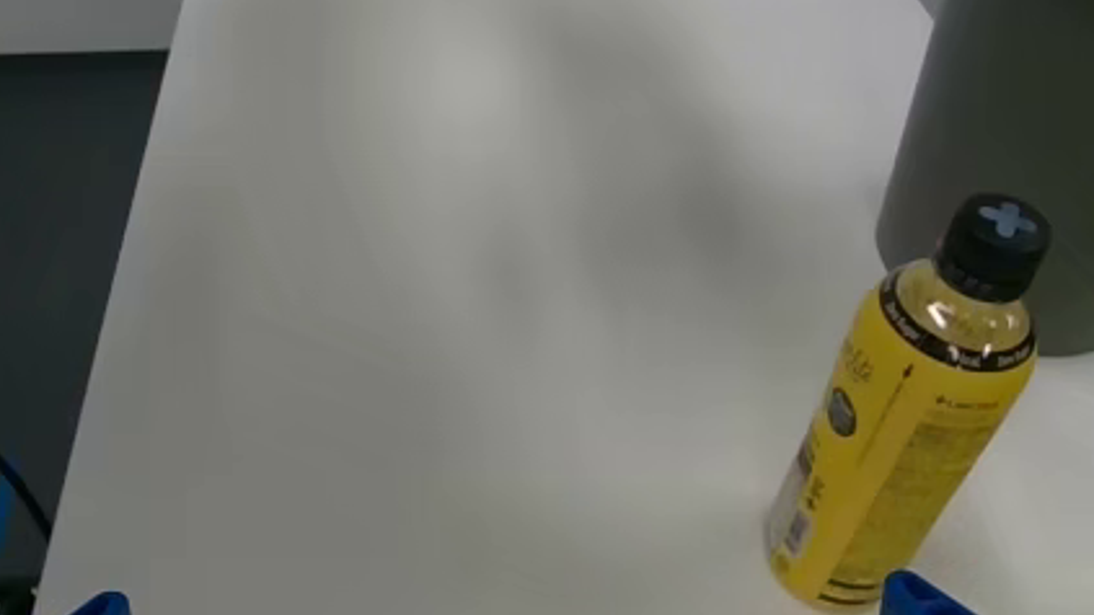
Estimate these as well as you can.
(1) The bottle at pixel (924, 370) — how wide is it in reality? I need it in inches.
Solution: Probably around 2.3in.
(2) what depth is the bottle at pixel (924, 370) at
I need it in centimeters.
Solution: Close to 34.5cm.
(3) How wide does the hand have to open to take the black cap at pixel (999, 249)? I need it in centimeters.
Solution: Best guess: 2.9cm.
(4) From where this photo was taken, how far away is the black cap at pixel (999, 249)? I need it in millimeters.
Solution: Roughly 319mm from the viewpoint.
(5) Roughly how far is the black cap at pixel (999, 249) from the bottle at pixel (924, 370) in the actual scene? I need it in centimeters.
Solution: About 4.9cm.
